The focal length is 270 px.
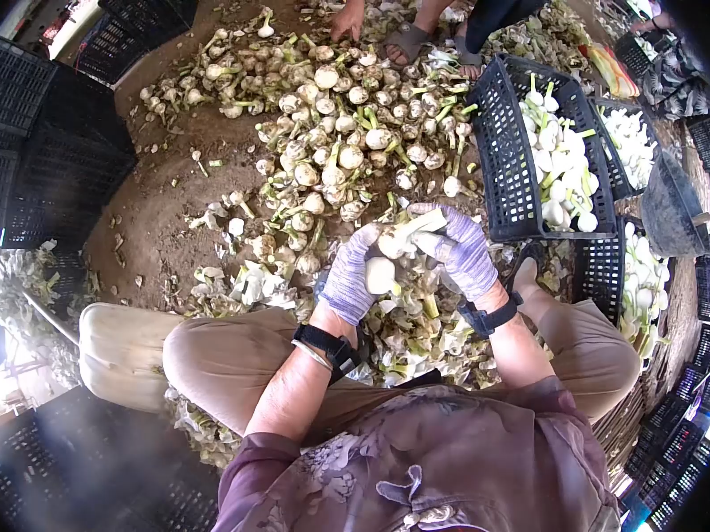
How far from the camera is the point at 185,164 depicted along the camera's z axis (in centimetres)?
65.7

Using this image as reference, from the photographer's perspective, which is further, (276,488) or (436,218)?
(436,218)

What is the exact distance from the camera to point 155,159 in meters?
0.658

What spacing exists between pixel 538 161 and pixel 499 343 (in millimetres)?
484

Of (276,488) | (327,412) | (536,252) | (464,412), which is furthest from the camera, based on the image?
(536,252)

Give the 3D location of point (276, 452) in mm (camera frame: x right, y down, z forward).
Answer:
(-82, 205, 237)

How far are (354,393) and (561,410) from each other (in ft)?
0.958

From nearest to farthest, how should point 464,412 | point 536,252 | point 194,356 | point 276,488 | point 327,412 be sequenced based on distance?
point 276,488 < point 464,412 < point 194,356 < point 327,412 < point 536,252

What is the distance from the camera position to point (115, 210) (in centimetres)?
66.7

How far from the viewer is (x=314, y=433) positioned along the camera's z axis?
334mm

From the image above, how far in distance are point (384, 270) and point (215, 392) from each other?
26.8cm

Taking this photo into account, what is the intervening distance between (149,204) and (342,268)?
75.5 centimetres

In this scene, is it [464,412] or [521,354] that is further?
[521,354]

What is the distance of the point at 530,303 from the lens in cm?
52.7

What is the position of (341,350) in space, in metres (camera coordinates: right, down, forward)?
(-0.016, 0.105, 0.326)

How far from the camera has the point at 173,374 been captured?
274 mm

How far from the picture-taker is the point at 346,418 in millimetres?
345

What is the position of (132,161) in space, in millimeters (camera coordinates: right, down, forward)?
(-769, -369, 660)

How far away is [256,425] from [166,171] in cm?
78.2

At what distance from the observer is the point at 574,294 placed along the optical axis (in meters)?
0.649

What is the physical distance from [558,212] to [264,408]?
2.248 ft

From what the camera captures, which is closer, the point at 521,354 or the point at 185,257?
the point at 521,354

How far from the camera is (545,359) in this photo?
27.4 cm
